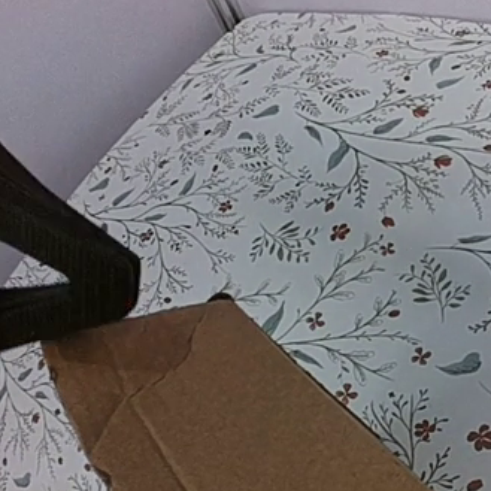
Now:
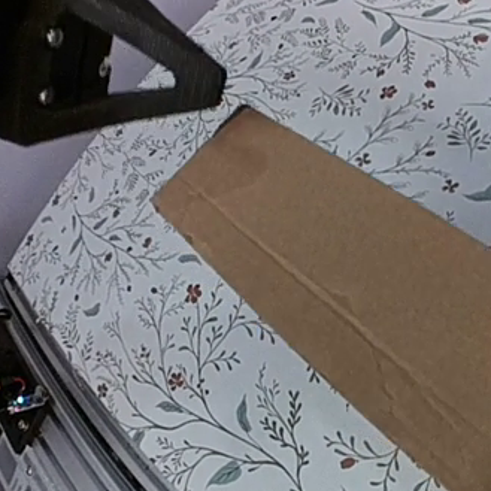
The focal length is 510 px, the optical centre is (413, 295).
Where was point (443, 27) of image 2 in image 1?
[399, 147]
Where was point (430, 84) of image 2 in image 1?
[388, 221]
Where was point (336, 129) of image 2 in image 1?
[281, 279]
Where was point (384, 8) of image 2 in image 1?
[330, 122]
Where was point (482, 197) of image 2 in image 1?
[460, 370]
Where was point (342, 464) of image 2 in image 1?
out of view
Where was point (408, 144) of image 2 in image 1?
[367, 300]
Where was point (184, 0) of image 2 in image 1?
[112, 106]
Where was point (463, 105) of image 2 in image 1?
[428, 249]
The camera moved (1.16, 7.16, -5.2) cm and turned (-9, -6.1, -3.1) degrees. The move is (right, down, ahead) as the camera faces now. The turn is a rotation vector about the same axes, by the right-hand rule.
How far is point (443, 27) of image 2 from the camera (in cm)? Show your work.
Match in image 1: (399, 147)
Lens distortion: too large to triangulate
Depth by eye: about 46.2 cm
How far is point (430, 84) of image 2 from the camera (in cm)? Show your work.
Match in image 1: (388, 221)
Lens distortion: too large to triangulate
Depth by eye: about 43.2 cm
